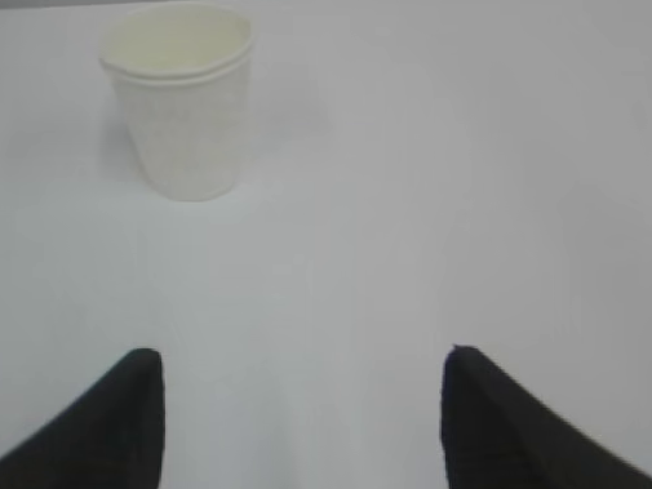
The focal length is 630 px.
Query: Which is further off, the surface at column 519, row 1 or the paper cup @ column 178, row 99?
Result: the surface at column 519, row 1
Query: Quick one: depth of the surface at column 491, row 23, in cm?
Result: 49.7 centimetres
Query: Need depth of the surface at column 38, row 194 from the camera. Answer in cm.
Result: 33.6 centimetres
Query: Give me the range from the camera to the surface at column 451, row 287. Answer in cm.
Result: 30.6 centimetres
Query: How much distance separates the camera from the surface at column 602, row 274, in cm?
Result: 31.7 centimetres
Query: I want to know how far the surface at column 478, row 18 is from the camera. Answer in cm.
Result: 50.1 centimetres
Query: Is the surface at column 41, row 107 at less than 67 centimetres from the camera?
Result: yes
